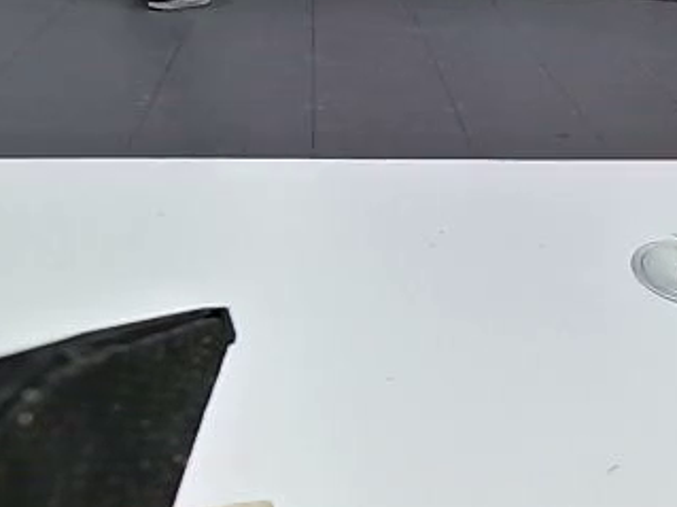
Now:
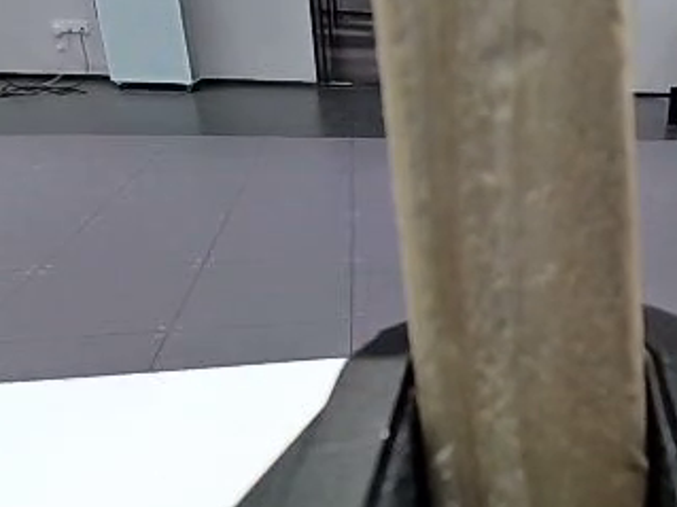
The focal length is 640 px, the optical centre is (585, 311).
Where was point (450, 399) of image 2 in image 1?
moved
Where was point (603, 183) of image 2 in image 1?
moved
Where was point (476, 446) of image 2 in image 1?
moved
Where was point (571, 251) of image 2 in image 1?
moved
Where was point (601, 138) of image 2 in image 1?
moved
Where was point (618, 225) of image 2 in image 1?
moved
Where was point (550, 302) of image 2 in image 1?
moved
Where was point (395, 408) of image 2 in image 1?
on the gripper
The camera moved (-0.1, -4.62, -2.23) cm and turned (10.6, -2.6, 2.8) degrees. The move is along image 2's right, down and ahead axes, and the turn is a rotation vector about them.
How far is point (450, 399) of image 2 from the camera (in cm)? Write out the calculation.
Match in image 1: it moved, so can't triangulate
Depth ≈ 6.3 cm
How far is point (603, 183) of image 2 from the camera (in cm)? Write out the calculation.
Match in image 1: it moved, so can't triangulate
Depth ≈ 6.1 cm
